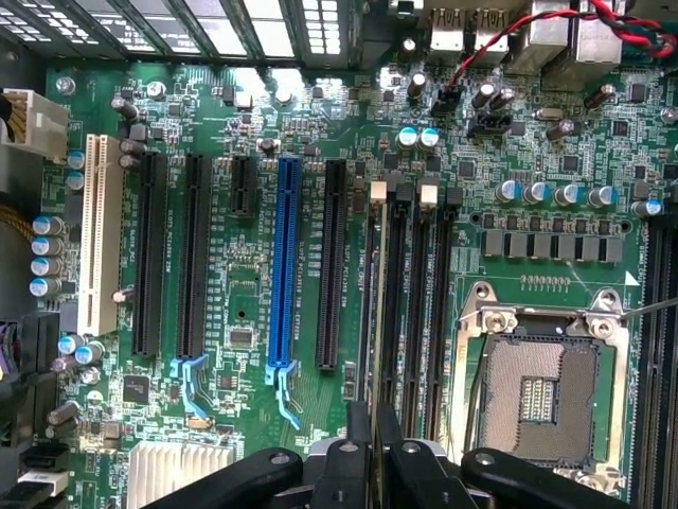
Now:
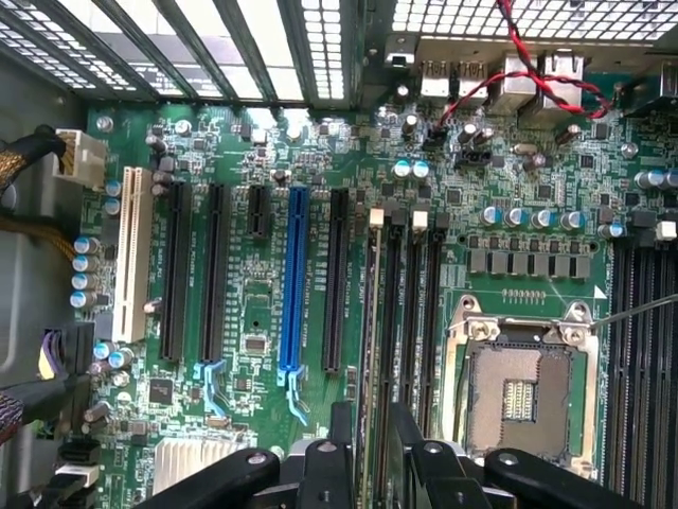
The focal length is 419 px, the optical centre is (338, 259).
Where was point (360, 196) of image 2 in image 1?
[360, 169]
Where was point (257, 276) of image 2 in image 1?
[243, 260]
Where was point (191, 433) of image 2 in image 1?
[170, 435]
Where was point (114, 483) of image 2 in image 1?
[86, 490]
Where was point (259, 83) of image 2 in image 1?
[242, 36]
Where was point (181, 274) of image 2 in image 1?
[156, 258]
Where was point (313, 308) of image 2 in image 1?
[305, 296]
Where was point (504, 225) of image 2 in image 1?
[524, 202]
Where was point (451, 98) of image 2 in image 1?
[465, 54]
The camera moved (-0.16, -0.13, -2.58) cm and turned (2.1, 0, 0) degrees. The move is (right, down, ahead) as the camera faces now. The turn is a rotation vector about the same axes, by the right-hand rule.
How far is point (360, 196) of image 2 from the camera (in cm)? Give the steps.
Match in image 1: (360, 169)
Lens distortion: small
Corrected for the turn = (360, 169) rotated by (-2.1, 0, 0) degrees = (360, 185)
Shift in y = 185 - 196 = -11 px
Pixels from centre = 185 - 259 = -74 px
Depth = (focal length * move down - pixels from centre * move ahead) / shift = (419 * (-0.13) - (-74) * (-2.58)) / (-11) = (-54.47 - 190.92) / (-11) = -245.39 / (-11) = 22.3 cm
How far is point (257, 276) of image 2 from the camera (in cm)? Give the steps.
Match in image 1: (243, 260)
Lens distortion: small
Corrected for the turn = (243, 260) rotated by (-2.1, 0, 0) degrees = (243, 275)
Shift in x = 243 - 257 = -14 px
Pixels from centre = 243 - 338 = -95 px
Depth = (focal length * move right - pixels from centre * move ahead) / shift = (419 * (-0.16) - (-95) * (-2.58)) / (-14) = (-67.04 - 245.1) / (-14) = -312.14 / (-14) = 22.3 cm
